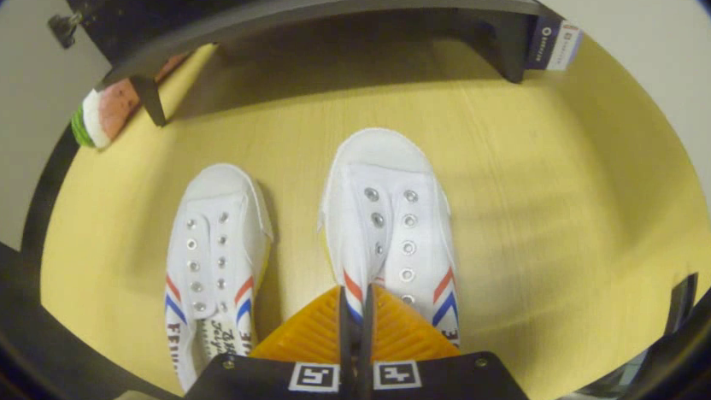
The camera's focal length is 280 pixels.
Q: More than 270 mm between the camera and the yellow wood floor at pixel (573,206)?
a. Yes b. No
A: b
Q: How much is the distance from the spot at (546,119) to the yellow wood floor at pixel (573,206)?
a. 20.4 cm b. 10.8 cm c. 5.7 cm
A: b
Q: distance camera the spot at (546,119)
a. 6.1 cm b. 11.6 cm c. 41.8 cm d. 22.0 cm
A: d
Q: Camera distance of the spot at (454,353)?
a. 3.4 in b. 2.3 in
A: a
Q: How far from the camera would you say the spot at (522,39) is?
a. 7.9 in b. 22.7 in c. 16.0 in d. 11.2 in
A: a
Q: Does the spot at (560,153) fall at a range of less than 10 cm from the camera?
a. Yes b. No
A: b
